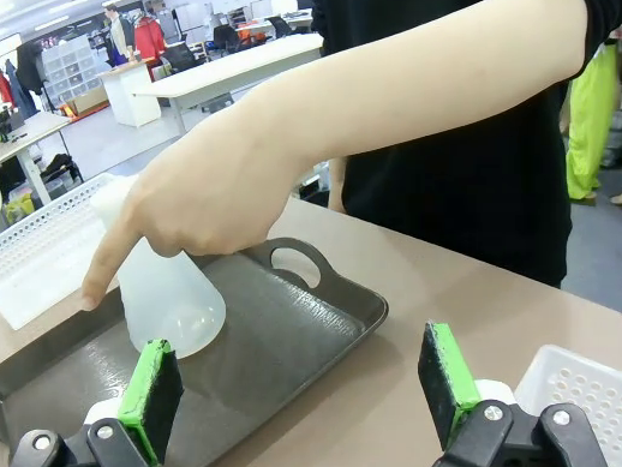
**Does the point at (x=597, y=202) fall at a range of less than 100 inches from the camera? Yes or no?**
Yes

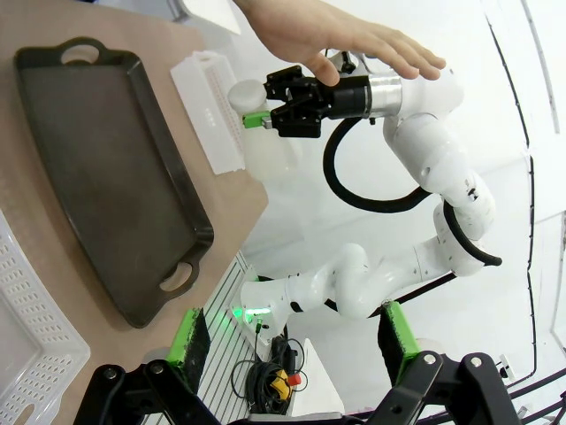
**Does the point at (x=406, y=232) fall at a range of less than 30 inches from the camera? Yes or no?**
No

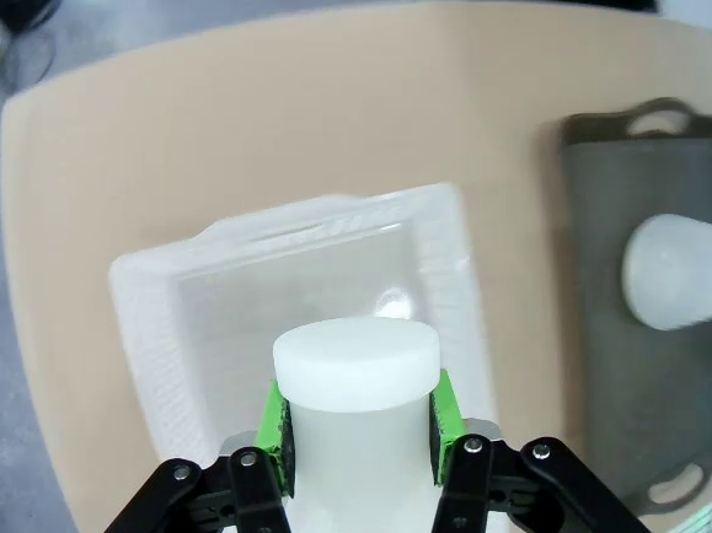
**Does the point at (x=545, y=92) fall at a range of less than 30 inches from the camera? Yes or no?**
Yes

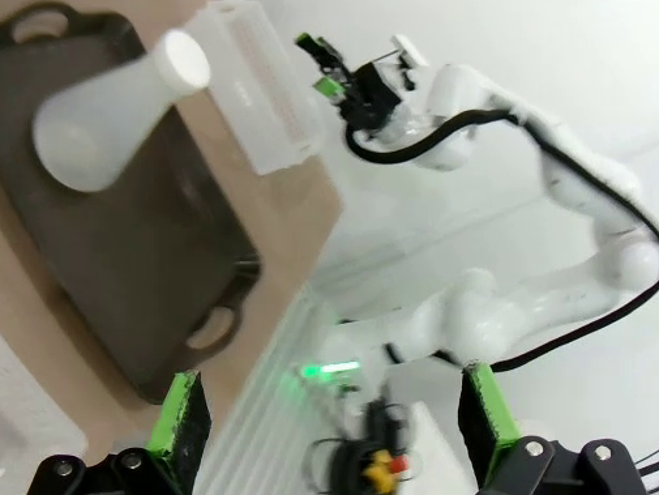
**Does the point at (x=583, y=418) fall at a range of less than 100 inches from the camera? Yes or no?**
Yes

